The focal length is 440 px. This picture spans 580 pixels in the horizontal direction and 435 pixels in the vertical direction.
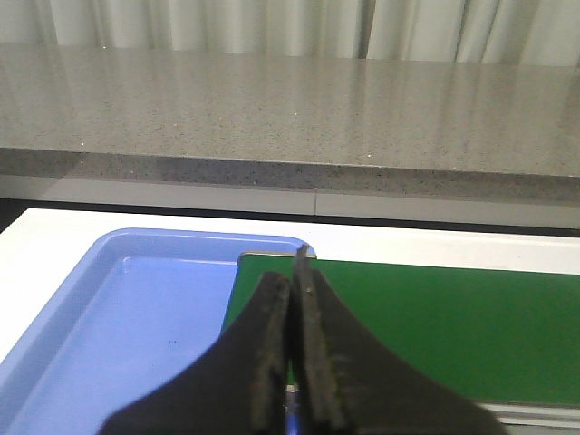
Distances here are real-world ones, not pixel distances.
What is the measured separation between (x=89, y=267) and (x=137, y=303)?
66 mm

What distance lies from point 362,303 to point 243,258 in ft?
0.41

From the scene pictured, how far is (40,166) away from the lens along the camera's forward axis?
0.61 m

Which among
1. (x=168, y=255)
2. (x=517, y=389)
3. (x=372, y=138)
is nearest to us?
(x=517, y=389)

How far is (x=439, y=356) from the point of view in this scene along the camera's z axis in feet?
1.15

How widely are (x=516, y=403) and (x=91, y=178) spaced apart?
554mm

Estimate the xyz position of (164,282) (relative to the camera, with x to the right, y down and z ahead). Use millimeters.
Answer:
(-144, 97, 508)

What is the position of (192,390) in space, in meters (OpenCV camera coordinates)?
(-0.014, 0.028, 0.066)

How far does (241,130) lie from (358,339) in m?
0.61

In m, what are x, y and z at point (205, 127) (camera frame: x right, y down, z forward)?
(-0.131, -0.107, 0.679)

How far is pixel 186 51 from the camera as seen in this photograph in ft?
3.59

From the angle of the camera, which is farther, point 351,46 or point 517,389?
point 351,46

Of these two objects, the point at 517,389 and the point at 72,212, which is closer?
the point at 517,389

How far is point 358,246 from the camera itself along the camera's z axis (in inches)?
22.97

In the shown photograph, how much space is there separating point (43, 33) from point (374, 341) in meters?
1.26

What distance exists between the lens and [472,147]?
63.8cm

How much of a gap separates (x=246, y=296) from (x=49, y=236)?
0.33 m

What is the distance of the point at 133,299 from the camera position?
19.04 inches

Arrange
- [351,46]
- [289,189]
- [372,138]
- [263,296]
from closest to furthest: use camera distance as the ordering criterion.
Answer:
[263,296]
[289,189]
[372,138]
[351,46]

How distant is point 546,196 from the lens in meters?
0.58

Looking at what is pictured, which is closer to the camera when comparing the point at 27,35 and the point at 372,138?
the point at 372,138

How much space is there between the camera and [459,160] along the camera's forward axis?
59.8 centimetres

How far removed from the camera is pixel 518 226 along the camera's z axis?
2.041ft
